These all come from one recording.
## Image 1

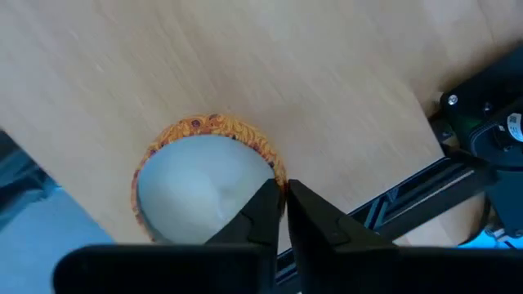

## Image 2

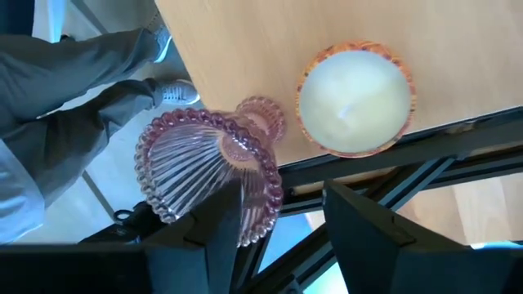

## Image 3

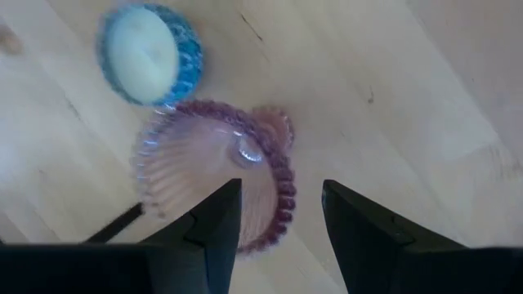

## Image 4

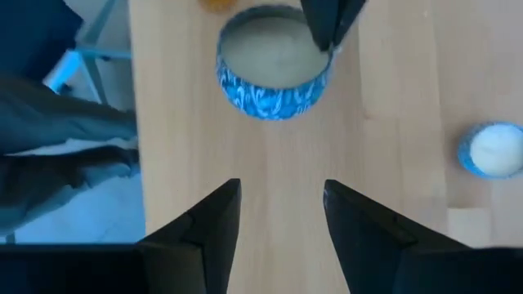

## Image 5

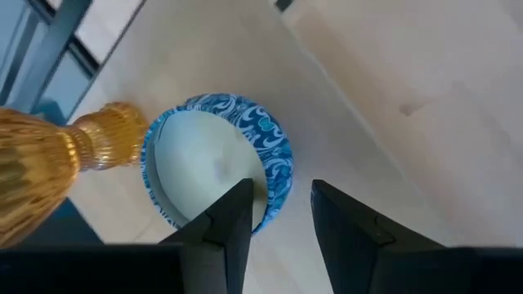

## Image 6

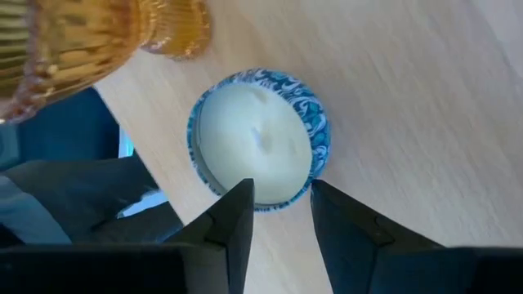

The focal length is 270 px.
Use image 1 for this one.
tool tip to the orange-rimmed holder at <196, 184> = 4 cm
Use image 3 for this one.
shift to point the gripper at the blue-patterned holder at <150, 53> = 8 cm to the left / 5 cm up
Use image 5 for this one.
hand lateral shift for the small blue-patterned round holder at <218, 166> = 3 cm to the left
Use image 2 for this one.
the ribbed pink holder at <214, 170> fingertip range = 4 cm
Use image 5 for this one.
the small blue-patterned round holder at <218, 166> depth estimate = 12 cm
